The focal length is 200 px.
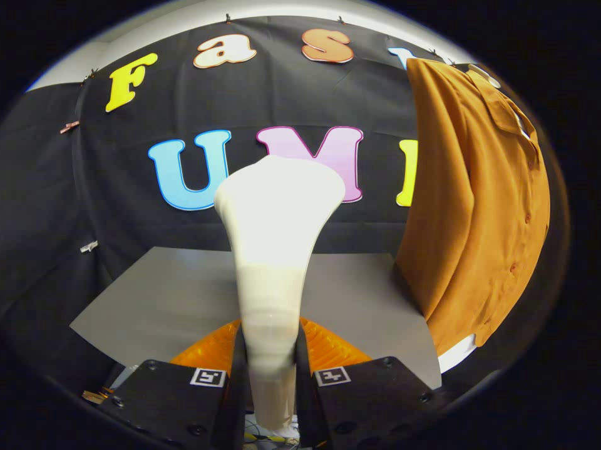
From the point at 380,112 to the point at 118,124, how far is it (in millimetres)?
1087

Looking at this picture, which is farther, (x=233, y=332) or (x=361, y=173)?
(x=361, y=173)

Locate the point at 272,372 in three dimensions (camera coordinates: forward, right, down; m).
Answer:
(0.093, -0.013, 0.104)

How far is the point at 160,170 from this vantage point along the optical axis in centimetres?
64.0

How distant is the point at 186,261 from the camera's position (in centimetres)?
37.2

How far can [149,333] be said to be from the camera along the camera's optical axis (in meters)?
0.197

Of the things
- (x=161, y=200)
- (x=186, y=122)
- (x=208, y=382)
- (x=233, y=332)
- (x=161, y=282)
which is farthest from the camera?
(x=161, y=200)

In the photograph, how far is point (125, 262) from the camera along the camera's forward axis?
0.772 m

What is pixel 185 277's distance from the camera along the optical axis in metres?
0.330

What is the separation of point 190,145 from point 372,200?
0.739 meters

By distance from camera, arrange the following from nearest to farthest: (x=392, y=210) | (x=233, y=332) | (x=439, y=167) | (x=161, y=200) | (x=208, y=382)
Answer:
(x=208, y=382)
(x=233, y=332)
(x=439, y=167)
(x=161, y=200)
(x=392, y=210)

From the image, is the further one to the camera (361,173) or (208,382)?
(361,173)

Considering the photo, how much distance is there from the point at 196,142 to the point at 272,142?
28.0 centimetres

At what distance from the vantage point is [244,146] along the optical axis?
26.02 inches

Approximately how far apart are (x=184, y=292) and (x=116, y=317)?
148mm

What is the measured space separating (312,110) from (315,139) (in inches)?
5.17

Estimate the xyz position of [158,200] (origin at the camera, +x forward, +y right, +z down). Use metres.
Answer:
(0.688, -0.576, -0.125)

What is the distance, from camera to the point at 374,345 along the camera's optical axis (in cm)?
20.3

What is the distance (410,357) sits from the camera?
17.1 centimetres

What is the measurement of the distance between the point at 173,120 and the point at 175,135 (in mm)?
75

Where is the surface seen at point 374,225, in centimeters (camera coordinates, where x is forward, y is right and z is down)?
(82.5, 31.4, 0.2)

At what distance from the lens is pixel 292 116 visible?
633mm

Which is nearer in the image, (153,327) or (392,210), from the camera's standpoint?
(153,327)
